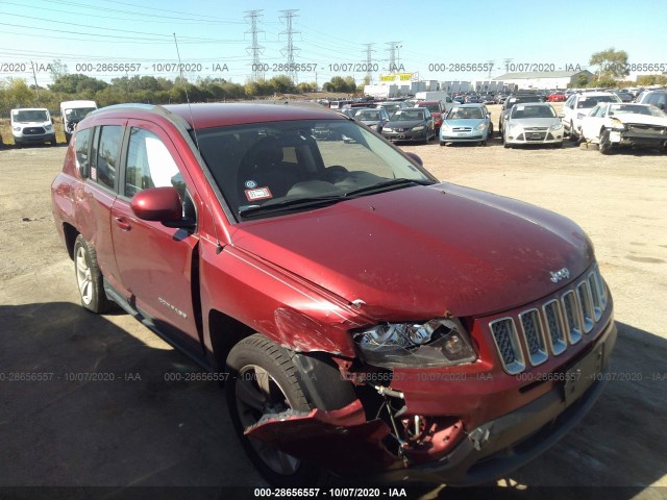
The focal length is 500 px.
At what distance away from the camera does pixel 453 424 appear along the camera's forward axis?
197cm

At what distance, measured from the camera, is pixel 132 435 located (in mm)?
3074

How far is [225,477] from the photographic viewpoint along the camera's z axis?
2.70 meters

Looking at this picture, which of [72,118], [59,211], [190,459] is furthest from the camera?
[72,118]

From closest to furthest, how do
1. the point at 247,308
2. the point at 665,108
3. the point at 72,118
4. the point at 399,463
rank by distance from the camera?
1. the point at 399,463
2. the point at 247,308
3. the point at 665,108
4. the point at 72,118

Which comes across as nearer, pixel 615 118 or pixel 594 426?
pixel 594 426

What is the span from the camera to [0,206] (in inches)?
402

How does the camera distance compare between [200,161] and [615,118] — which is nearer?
[200,161]

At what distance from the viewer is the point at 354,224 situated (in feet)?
8.47

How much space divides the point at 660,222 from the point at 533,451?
6766 millimetres

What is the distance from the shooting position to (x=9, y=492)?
2.66 m

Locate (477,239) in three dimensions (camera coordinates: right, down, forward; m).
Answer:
(0.71, -0.05, 2.43)

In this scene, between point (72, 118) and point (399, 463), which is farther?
point (72, 118)

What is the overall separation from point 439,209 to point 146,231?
6.07ft

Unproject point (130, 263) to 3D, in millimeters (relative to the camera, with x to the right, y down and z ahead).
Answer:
(-1444, 93, 3537)

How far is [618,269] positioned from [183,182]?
4.77 metres

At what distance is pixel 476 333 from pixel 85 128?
4.05m

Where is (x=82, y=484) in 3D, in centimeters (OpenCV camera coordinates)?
(-136, 128, 270)

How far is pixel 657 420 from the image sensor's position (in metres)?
3.02

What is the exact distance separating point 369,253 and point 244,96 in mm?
43142

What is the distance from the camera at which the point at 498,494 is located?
2514 millimetres

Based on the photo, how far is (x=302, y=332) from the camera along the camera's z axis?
208 cm

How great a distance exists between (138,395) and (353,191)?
2.09 m
